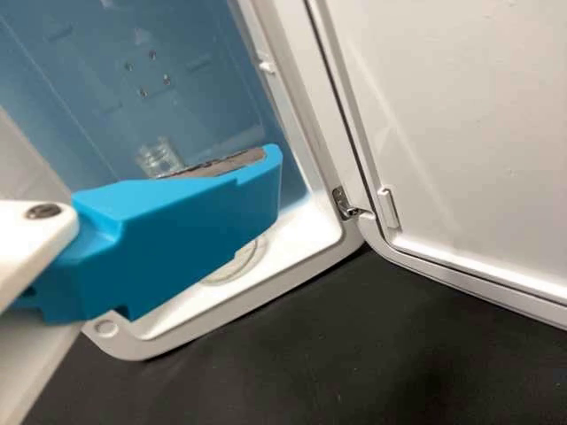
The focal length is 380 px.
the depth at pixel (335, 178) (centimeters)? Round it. Approximately 32 cm
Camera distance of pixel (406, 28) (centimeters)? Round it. Approximately 19 cm
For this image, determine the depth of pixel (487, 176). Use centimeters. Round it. Approximately 21 cm
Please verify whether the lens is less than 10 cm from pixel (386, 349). No
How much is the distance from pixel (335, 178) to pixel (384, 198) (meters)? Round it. Approximately 0.05 m
